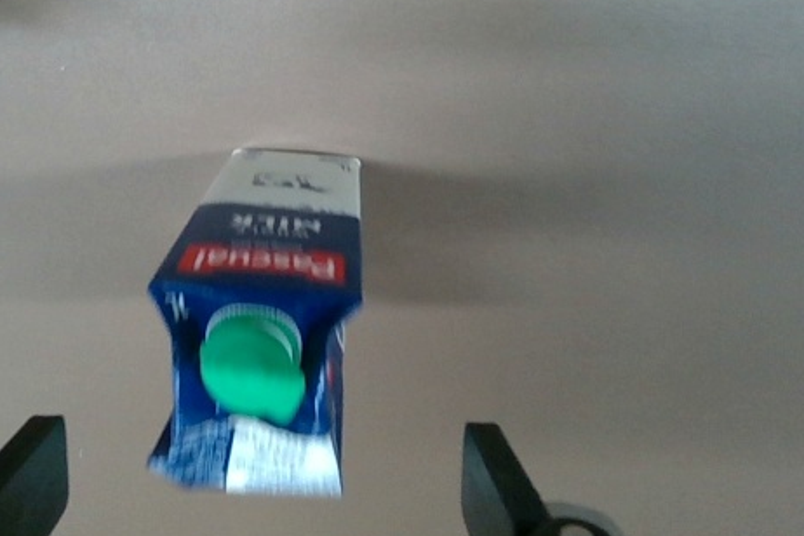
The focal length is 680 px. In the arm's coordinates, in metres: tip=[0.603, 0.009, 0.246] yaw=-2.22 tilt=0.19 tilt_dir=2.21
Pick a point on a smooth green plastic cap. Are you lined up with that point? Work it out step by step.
Smooth green plastic cap: pixel (256, 359)
Going straight down, the gripper lands at: (282, 364)
Error right in the picture ≈ -0.008 m
Error up in the picture ≈ 0.001 m
Picture right, in the arm's axes = (cos(yaw), sin(yaw)) = (cos(-2.22), sin(-2.22)) = (-0.605, -0.797)
Picture up, in the arm's axes = (-sin(yaw), cos(yaw)) = (0.797, -0.605)
Move = error right × picture right + error up × picture up = -0.008 × (-0.605, -0.797) + 0.001 × (0.797, -0.605) = (0.006, 0.006) m
Target = tip + move = (0.603, 0.009) + (0.006, 0.006) = (0.609, 0.015) m
Distance to move = √(0.006² + 0.006²) = 0.008 m
Lined up (within 0.02 m)? 0.008 < 0.02, so yes
